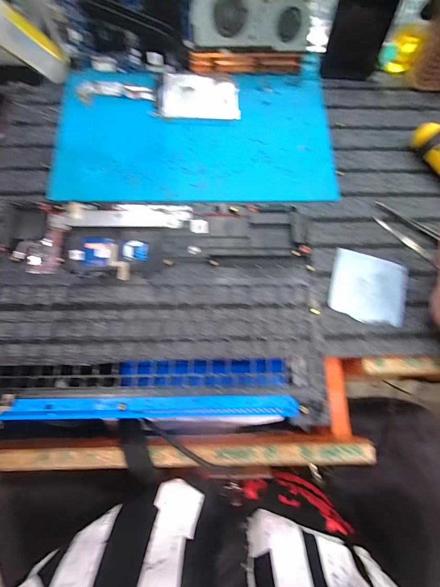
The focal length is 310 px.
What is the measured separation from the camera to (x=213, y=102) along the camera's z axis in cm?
41.3

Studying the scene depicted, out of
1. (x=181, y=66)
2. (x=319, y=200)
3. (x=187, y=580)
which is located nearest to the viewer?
(x=187, y=580)

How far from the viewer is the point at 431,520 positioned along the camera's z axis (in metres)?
0.40

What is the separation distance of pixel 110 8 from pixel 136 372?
43.3 cm

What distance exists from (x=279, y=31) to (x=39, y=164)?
0.35 m

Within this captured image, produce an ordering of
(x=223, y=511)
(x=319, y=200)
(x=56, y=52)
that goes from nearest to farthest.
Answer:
(x=56, y=52)
(x=223, y=511)
(x=319, y=200)

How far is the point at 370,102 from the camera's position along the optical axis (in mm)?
432

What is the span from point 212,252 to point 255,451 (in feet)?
0.68

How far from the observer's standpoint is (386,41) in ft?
1.38

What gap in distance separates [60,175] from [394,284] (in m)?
0.41

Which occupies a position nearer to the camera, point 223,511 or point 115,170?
point 223,511

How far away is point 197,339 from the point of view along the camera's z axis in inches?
12.61

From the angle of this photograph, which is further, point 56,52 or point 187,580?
point 187,580

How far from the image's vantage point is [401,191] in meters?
0.39

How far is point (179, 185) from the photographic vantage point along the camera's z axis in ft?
1.24

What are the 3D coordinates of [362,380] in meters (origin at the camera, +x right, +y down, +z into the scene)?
(0.485, 0.294, 1.044)

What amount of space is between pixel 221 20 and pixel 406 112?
0.908ft

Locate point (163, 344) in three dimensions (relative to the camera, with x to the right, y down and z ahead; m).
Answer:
(-0.059, 0.053, 0.318)

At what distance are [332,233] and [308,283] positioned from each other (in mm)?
72

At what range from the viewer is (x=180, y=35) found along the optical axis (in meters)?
0.40

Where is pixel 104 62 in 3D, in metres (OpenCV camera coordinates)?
(-0.156, -0.313, 0.418)

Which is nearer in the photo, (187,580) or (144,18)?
(187,580)

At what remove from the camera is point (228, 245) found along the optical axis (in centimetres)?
35.1
